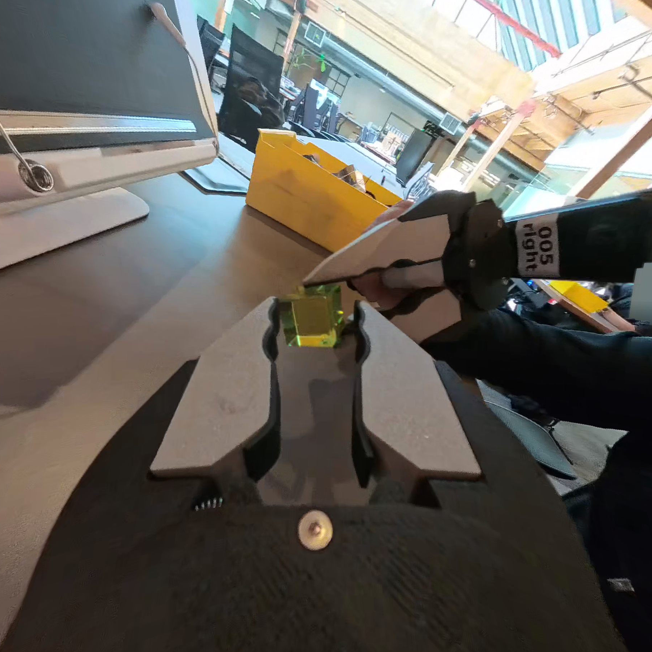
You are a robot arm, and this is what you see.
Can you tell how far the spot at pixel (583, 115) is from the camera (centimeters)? I'd say 512.8 centimeters.
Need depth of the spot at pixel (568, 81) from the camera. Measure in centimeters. About 456.8 centimeters from the camera.
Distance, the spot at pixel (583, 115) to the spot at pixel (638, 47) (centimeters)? 168.7 centimeters or so.
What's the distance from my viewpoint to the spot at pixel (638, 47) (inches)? It's roughly 141.8 inches from the lens.
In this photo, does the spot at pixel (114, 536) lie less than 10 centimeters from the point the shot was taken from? Yes
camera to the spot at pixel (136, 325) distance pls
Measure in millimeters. 195 millimeters from the camera.
